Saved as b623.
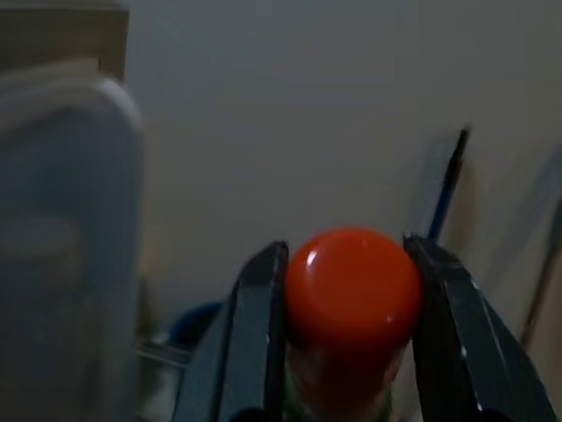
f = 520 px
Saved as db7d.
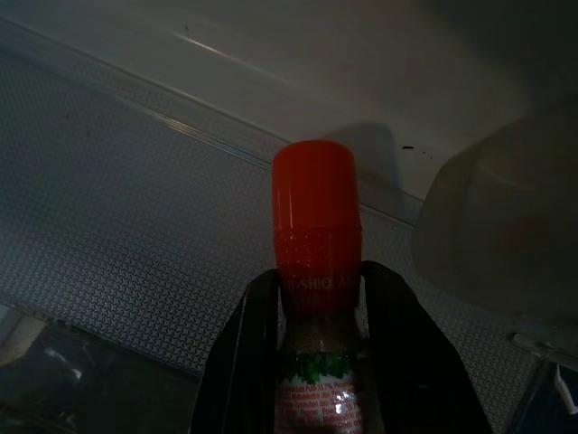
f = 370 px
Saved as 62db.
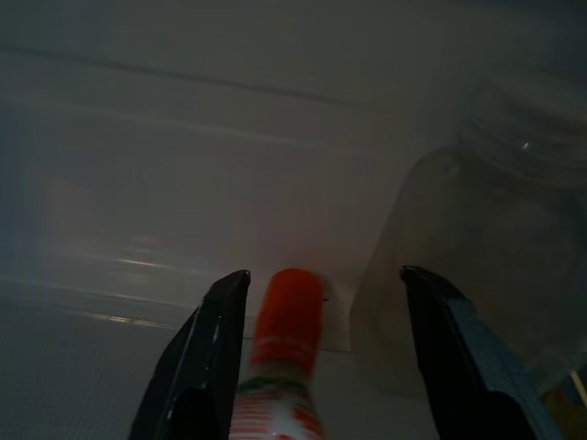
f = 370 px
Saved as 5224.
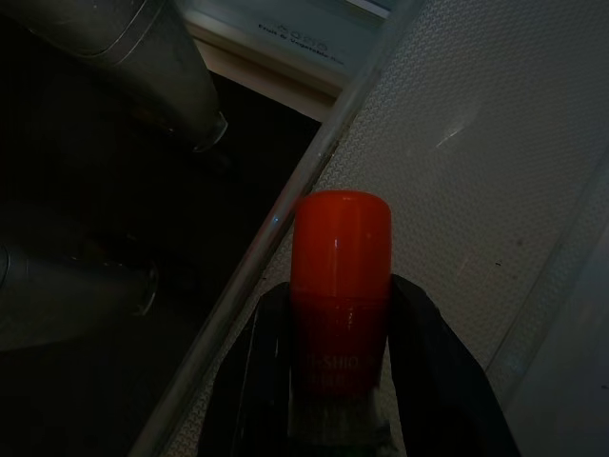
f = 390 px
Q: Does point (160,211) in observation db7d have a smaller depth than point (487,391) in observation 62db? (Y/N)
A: N
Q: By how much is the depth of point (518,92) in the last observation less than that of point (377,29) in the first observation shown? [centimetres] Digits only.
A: 63.8
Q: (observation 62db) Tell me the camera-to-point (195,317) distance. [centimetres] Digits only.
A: 8.1
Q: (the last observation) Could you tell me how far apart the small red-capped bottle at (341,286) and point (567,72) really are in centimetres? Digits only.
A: 13.5
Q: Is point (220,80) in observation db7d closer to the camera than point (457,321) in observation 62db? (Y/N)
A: N
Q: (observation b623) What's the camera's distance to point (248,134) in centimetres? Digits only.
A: 87.8
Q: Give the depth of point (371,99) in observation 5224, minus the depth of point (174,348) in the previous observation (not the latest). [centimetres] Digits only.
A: 6.5
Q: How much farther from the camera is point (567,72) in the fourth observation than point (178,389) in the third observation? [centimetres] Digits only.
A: 8.5
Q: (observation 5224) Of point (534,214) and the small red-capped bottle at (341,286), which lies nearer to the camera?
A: small red-capped bottle at (341,286)
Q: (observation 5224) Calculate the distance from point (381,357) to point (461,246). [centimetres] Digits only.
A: 6.1
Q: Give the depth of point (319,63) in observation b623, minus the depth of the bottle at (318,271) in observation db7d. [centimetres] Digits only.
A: 72.9
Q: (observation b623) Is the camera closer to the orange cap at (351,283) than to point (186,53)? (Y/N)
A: Y
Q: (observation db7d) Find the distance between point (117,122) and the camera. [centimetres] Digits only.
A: 12.7
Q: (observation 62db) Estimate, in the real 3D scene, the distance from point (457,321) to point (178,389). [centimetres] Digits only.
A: 5.7
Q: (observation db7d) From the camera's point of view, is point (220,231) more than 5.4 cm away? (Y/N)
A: Y
